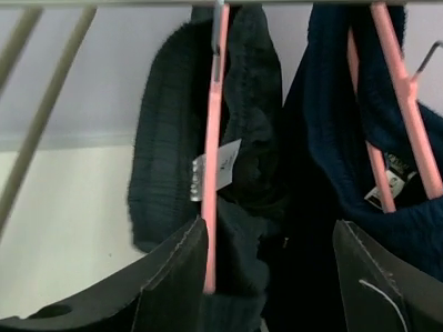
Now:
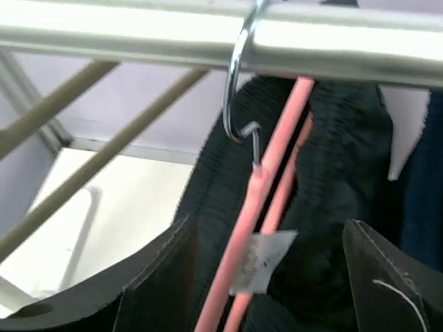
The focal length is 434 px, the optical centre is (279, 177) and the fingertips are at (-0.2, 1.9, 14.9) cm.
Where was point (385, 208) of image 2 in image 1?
[289, 125]
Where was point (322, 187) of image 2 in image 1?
[244, 111]
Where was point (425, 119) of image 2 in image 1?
[306, 49]
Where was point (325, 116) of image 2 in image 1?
[238, 53]
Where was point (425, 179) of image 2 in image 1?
[315, 94]
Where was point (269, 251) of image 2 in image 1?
[223, 159]
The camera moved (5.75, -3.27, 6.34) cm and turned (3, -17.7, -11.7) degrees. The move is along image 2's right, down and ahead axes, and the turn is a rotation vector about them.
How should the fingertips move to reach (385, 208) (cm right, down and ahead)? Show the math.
Match in image 1: (289, 125)
Lens distortion: small
With the camera's turn undone = (289, 125) rotated by (-3, 17.7, 11.7) degrees = (436, 163)
Parallax in x = 436 − 385 = 51 px
Pixels from centre = 436 − 279 = 157 px
Depth = (focal length × move right − pixels from centre × move ahead) / parallax = (434 × 5.75 − 157 × 6.34) / 51 = (2495.5 − 995.38) / 51 = 1500.12 / 51 = 29.4 cm
Right of the camera = (x − centre x) × depth / focal length = (385 − 279) × 29.4 / 434 = 7.2 cm
Down from the camera = (y − centre y) × depth / focal length = (208 − 177) × 29.4 / 434 = 2.1 cm
From the fingertips = (right, down, depth) − fingertips = (7.2, 2.1, 29.4) − (-0.2, 1.9, 14.9) = (7.4, 0.2, 14.5) cm
Is that point where the fingertips would close? no
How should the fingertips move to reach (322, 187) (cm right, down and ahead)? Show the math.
Match in image 1: (244, 111)
Lens distortion: small
With the camera's turn undone = (244, 111) rotated by (-3, 17.7, 11.7) degrees = (391, 141)
Parallax in x = 391 − 322 = 69 px
Pixels from centre = 391 − 279 = 112 px
Depth = (focal length × move right − pixels from centre × move ahead) / parallax = (434 × 5.75 − 112 × 6.34) / 69 = (2495.5 − 710.08) / 69 = 1785.42 / 69 = 25.9 cm
Right of the camera = (x − centre x) × depth / focal length = (322 − 279) × 25.9 / 434 = 2.6 cm
Down from the camera = (y − centre y) × depth / focal length = (187 − 177) × 25.9 / 434 = 0.6 cm
From the fingertips = (right, down, depth) − fingertips = (2.6, 0.6, 25.9) − (-0.2, 1.9, 14.9) = (2.8, -1.3, 11.0) cm
Is that point where the fingertips would close? no
